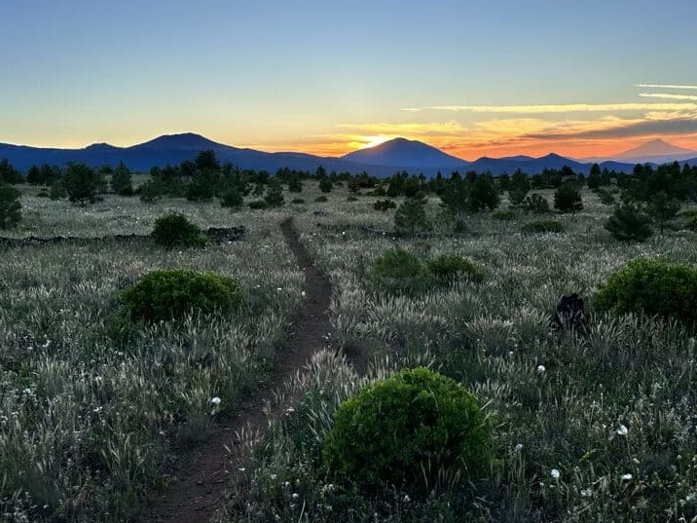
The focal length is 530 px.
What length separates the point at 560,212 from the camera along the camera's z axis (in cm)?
3459

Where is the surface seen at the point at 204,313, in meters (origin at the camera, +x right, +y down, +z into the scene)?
(-2.38, 0.85, 9.08)

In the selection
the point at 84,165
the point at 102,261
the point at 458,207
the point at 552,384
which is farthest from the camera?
the point at 84,165

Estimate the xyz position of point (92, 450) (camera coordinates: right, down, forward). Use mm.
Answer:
(-2256, 1671, 4951)

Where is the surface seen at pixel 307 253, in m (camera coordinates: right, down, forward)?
(-1.34, -0.27, 17.75)

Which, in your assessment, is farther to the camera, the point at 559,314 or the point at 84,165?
the point at 84,165

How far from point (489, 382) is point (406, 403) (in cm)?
176

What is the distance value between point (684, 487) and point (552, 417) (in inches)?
53.3

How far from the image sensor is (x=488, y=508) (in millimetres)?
3810

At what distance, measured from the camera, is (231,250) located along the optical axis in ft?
57.1

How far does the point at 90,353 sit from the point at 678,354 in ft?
25.6

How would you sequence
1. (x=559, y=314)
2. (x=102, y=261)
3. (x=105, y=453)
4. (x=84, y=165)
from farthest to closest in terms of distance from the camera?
(x=84, y=165)
(x=102, y=261)
(x=559, y=314)
(x=105, y=453)

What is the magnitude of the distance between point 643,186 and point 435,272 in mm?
31752

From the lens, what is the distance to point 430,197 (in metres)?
57.9

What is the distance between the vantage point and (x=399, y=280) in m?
11.8

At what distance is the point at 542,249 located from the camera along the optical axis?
16.6 metres

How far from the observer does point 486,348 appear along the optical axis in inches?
290

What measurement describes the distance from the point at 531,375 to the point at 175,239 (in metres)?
14.8

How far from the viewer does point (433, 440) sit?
14.0ft

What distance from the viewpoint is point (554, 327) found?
7974 mm

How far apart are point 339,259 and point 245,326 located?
6.90 m

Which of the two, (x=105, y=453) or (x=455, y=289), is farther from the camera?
(x=455, y=289)
